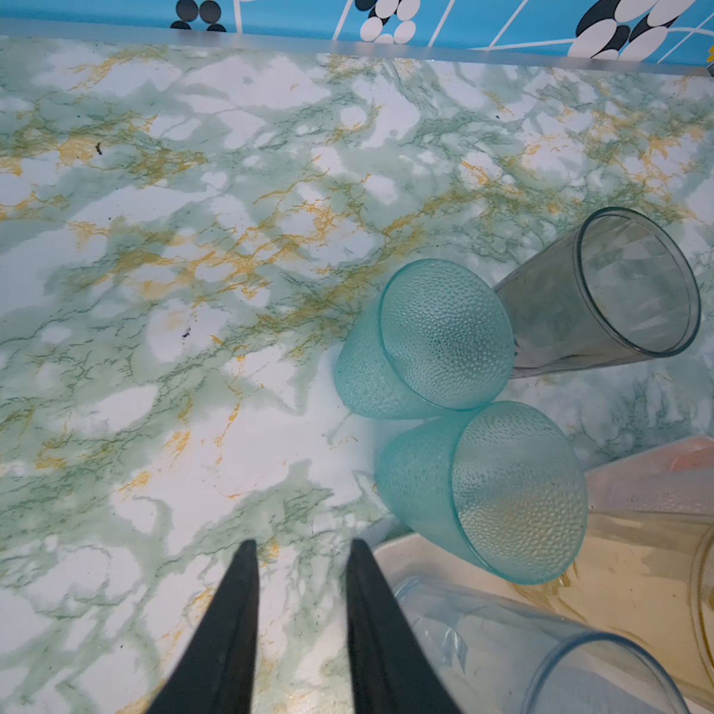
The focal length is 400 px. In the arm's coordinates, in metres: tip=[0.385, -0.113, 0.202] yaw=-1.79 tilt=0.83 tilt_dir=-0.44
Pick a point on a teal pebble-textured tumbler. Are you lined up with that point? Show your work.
Teal pebble-textured tumbler: pixel (440, 334)
Going straight down, the gripper lands at: (230, 509)
Offset right in the image ~ 0.096 m
Offset up in the image ~ 0.085 m
Image right, in the arm's axes = (cos(yaw), sin(yaw)) = (cos(-1.79), sin(-1.79)) = (-0.217, -0.976)
Image up, in the arm's axes = (-sin(yaw), cos(yaw)) = (0.976, -0.217)
Move = offset right * image right + offset up * image up = 0.096 * (-0.217, -0.976) + 0.085 * (0.976, -0.217) = (0.062, -0.112) m
Goal = tip + move = (0.385, -0.113) + (0.062, -0.112) = (0.447, -0.225) m
Length of the move = sqrt(0.062**2 + (-0.112)**2) = 0.128 m
Lined up (within 0.02 m)? 0.128 >= 0.02, so no
